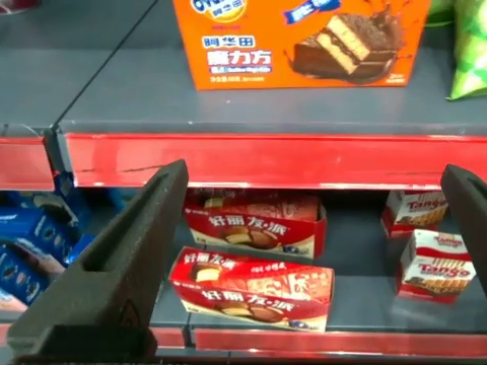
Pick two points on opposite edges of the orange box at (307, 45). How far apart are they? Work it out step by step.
Actual size: about 17.9 cm
Edge pixels: (184, 45), (418, 45)
Apparent size = 418 - 184 = 234 px
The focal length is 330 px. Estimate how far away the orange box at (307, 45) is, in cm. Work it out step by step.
Distance from the camera = focal length * actual size / apparent size = 330 * 17.9 / 234 = 25.2 cm
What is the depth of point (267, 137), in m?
0.244
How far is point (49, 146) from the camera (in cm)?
25.2
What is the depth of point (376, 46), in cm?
25.4
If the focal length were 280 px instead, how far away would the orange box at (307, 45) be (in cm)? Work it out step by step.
Distance from the camera = focal length * actual size / apparent size = 280 * 17.9 / 234 = 21.4 cm
